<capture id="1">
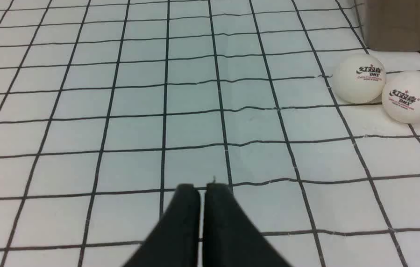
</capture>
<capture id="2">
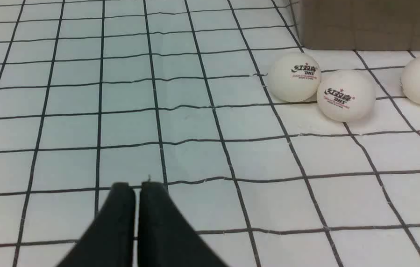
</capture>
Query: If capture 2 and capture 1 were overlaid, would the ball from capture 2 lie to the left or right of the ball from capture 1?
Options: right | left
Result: left
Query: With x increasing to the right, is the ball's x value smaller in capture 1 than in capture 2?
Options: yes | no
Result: no
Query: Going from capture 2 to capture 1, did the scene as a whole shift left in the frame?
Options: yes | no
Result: no
